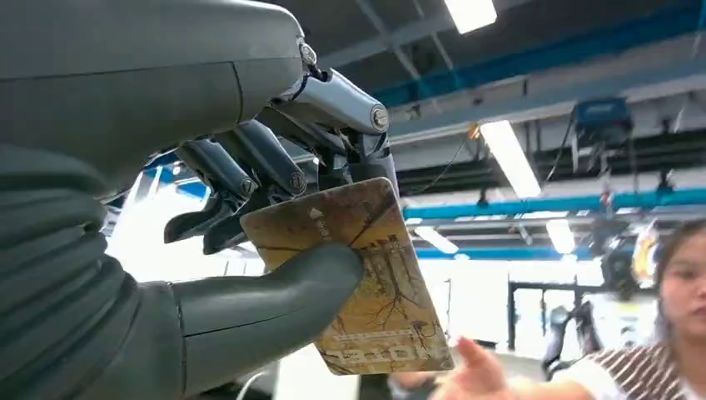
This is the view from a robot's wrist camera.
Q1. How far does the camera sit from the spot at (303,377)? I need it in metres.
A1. 0.618 m

